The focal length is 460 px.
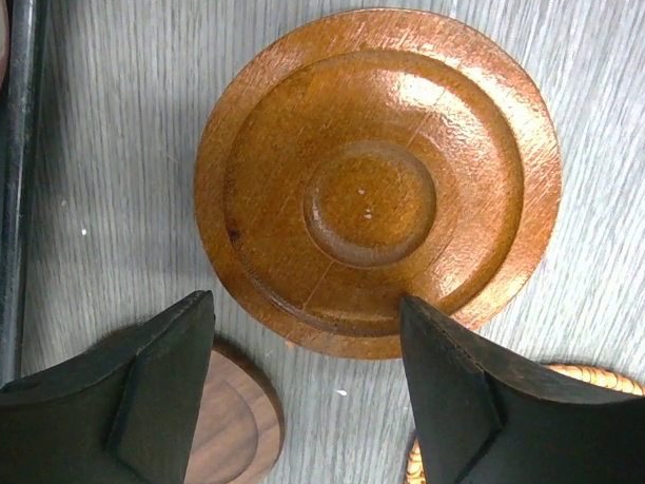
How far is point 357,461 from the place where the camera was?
191 mm

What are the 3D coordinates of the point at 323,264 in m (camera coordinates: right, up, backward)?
(0.000, -0.007, -0.149)

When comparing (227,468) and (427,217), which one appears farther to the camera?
(227,468)

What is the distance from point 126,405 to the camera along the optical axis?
80mm

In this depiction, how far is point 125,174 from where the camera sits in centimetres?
14.8

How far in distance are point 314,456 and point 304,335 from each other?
0.228ft

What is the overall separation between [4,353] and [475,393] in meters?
0.148

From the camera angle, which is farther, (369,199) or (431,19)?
(369,199)

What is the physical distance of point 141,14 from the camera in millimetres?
130

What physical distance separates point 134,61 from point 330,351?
111mm

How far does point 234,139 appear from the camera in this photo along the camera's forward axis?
0.133 metres

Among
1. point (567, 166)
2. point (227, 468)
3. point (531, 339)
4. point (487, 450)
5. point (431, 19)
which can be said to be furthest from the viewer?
point (227, 468)

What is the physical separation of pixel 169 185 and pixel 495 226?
10.5 cm

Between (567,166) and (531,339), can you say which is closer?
(567,166)

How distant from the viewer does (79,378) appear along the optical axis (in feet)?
0.253

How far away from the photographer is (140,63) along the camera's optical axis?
135 mm

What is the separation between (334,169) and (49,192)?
97 mm

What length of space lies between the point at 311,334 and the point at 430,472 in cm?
5.9

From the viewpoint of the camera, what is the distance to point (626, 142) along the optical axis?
0.138 m

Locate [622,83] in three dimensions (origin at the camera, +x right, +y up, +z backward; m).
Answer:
(0.086, 0.045, -0.132)

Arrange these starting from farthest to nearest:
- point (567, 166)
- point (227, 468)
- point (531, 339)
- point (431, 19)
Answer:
point (227, 468)
point (531, 339)
point (567, 166)
point (431, 19)

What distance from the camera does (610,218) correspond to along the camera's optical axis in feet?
0.481

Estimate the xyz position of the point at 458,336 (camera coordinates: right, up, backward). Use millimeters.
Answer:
(31, -22, -104)
